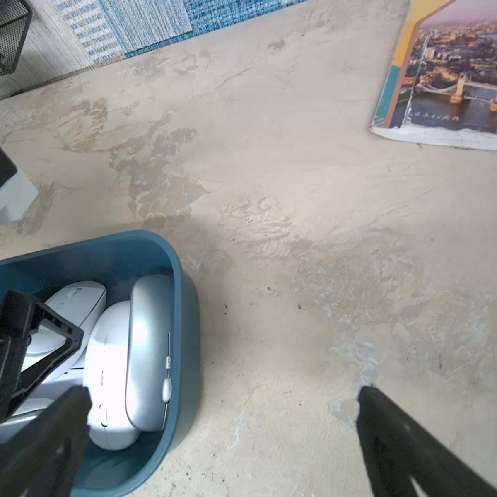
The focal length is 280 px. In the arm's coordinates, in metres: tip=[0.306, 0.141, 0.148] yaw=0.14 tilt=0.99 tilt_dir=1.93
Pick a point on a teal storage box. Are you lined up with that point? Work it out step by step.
Teal storage box: at (113, 259)
Where the gripper would land, going straight down: (280, 407)
Gap right in the picture ≈ -0.138 m
Gap up in the picture ≈ 0.111 m
Picture right, in the arm's axes = (cos(yaw), sin(yaw)) = (cos(0.14), sin(0.14)) = (0.990, 0.140)
Picture up, in the arm's axes = (-sin(yaw), cos(yaw)) = (-0.140, 0.990)
Move = gap right × picture right + gap up × picture up = -0.138 × (0.990, 0.140) + 0.111 × (-0.140, 0.990) = (-0.152, 0.091) m
Goal = tip + move = (0.306, 0.141) + (-0.152, 0.091) = (0.154, 0.232) m
Length of the move = √((-0.152)² + 0.091²) = 0.177 m
Lined up (within 0.02 m)? 0.177 ≥ 0.02, so no
